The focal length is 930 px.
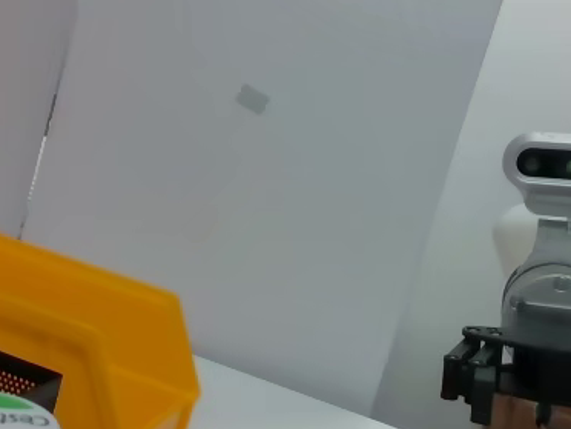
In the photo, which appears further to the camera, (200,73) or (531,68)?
(531,68)

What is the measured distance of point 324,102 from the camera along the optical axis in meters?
0.952

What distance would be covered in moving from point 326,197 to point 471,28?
8.52 inches

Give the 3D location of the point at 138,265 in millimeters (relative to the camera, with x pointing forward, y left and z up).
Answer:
(999, 158, -55)

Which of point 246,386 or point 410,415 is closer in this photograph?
point 246,386

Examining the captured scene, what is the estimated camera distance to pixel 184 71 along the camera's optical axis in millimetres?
978

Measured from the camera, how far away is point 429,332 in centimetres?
285.5

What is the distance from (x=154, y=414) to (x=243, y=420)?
19.2cm

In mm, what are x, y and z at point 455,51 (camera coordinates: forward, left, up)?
(927, -165, 159)

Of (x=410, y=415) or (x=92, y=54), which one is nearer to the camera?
(x=92, y=54)

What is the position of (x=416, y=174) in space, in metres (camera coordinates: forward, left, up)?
(0.941, -0.131, 0.040)

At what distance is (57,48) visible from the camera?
97.5cm

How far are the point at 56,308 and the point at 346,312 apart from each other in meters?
0.382

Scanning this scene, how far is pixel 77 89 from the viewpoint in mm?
1000

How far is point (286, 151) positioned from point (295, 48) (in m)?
0.104

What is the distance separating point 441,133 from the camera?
3.067ft

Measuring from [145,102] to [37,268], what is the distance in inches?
14.59

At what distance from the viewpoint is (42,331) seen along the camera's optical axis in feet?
1.674

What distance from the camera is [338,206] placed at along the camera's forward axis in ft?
3.135

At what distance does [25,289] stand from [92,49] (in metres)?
0.410

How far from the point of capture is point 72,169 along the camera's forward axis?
1.006 m
